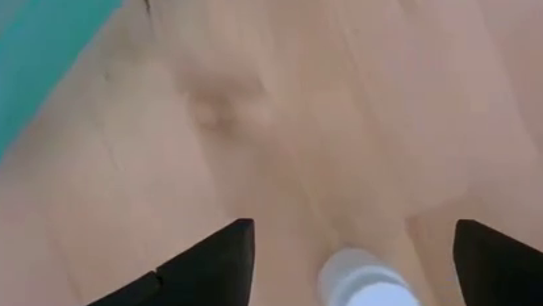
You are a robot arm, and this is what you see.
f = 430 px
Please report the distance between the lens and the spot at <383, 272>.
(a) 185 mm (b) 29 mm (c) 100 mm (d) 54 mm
(a) 185 mm
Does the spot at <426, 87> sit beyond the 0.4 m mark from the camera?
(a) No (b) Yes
(a) No
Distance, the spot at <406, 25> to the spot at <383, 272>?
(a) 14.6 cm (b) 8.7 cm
(a) 14.6 cm
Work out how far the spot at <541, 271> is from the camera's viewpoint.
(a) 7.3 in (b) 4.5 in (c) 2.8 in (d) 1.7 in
(c) 2.8 in
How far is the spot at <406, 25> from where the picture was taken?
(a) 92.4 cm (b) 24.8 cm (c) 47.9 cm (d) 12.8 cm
(b) 24.8 cm
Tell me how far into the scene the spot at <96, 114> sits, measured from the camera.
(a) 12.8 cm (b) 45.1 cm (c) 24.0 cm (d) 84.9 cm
(c) 24.0 cm
